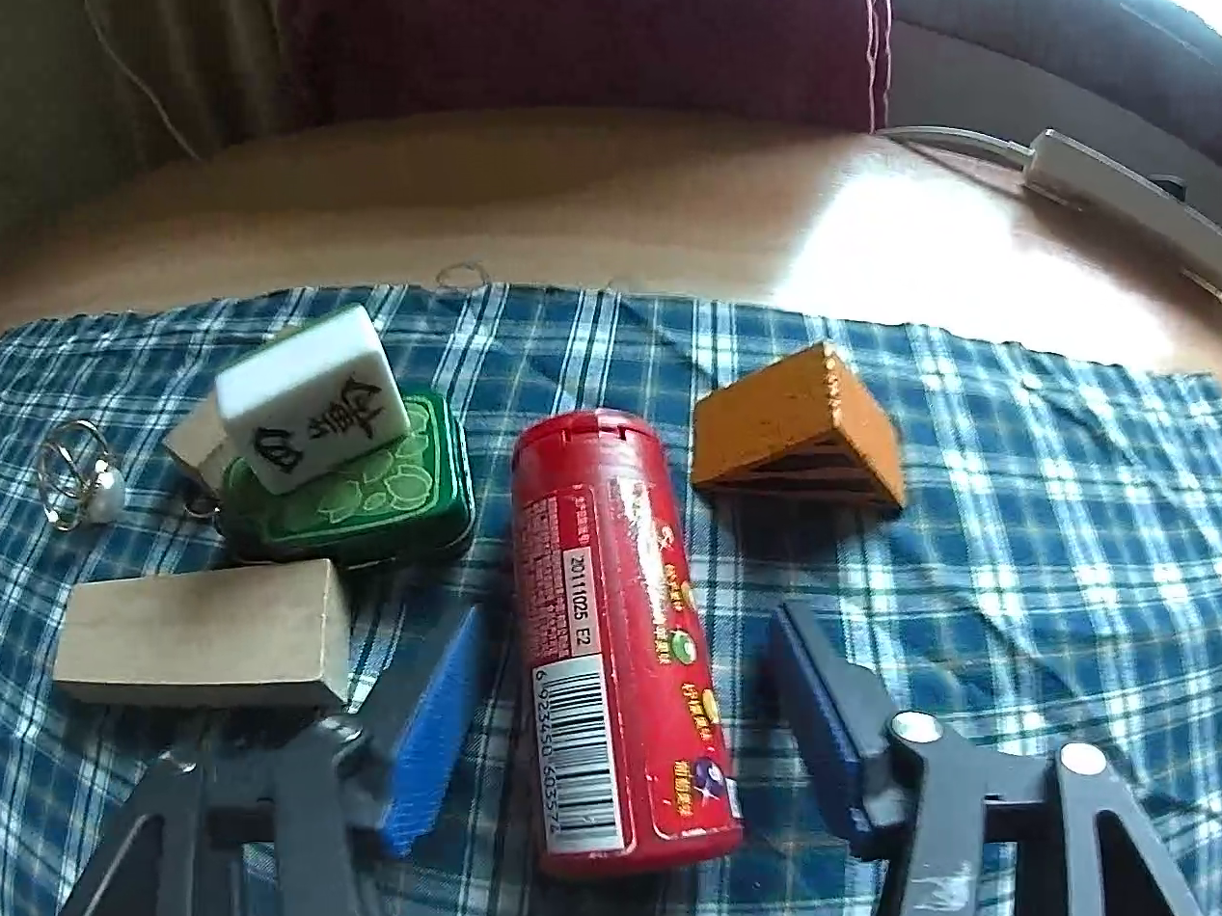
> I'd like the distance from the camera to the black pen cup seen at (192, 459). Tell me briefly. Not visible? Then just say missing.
missing
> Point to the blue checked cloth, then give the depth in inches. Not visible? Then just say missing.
(1062, 551), 5.7 inches
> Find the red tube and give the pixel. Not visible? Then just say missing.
(618, 629)
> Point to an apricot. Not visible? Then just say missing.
missing
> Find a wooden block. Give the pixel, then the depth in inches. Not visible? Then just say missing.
(201, 632), 4.3 inches
